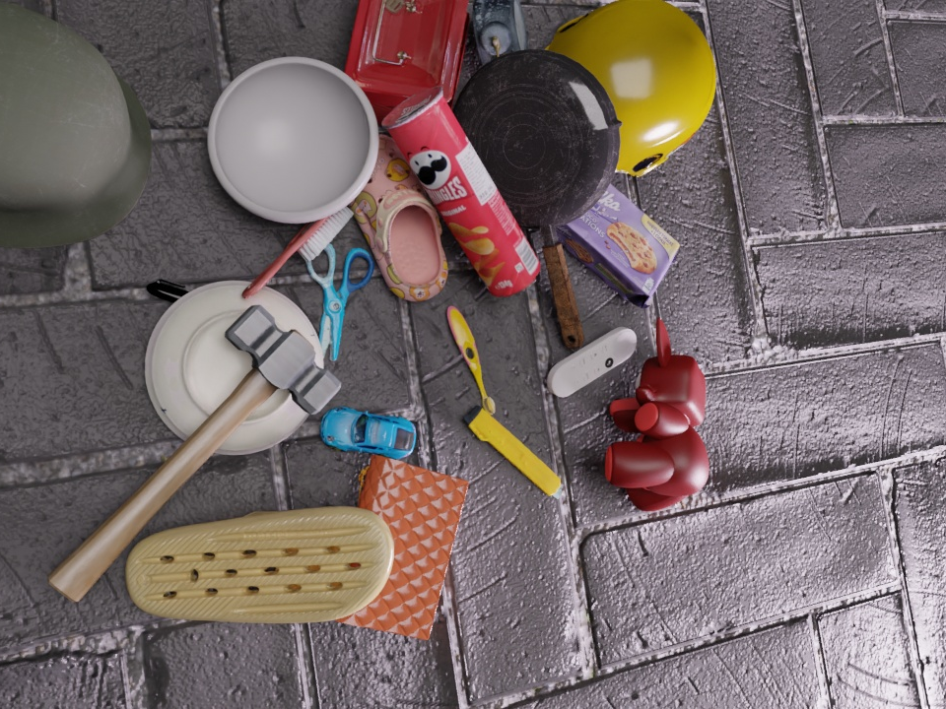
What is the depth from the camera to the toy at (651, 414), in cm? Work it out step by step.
Opposite edges: (657, 319), (657, 510)
Physical span across the line of sight ≈ 22.8 cm
Span in the image = 510 − 319 = 191 px
Focal length ≈ 900 px
Depth = focal length × physical span ÷ span in the image = 900 × 22.8 ÷ 191 = 107.4 cm
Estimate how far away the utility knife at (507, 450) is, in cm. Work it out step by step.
Opposite edges: (469, 412), (558, 493)
Physical span across the line of sight ≈ 14.1 cm
Span in the image = √((558 − 469)² + (493 − 412)²) = 120 px
Depth = focal length × physical span ÷ span in the image = 900 × 14.1 ÷ 120 = 105.8 cm
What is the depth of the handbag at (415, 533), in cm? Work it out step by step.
Opposite edges: (418, 466), (377, 630)
Physical span across the line of sight ≈ 18.0 cm
Span in the image = √((418 − 377)² + (630 − 466)²) = 169 px
Depth = focal length × physical span ÷ span in the image = 900 × 18.0 ÷ 169 = 95.9 cm
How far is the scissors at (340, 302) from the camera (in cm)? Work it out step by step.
Opposite edges: (371, 254), (328, 358)
Physical span across the line of sight ≈ 12.4 cm
Span in the image = √((371 − 328)² + (358 − 254)²) = 113 px
Depth = focal length × physical span ÷ span in the image = 900 × 12.4 ÷ 113 = 98.8 cm
